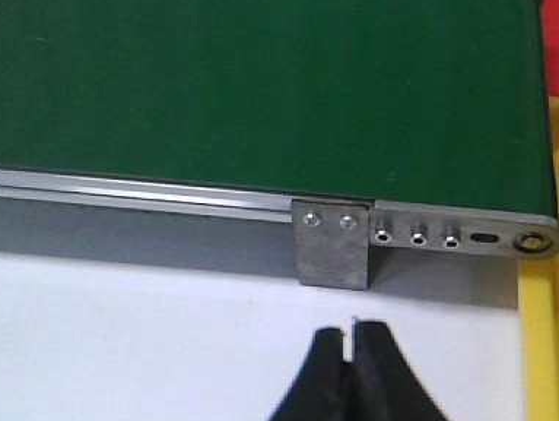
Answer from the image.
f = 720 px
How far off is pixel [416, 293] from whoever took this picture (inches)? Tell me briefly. 13.7 inches from the camera.
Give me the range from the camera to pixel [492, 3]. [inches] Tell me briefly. It's roughly 14.1 inches from the lens.
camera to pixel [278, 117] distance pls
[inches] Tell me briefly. It's 12.7 inches away.
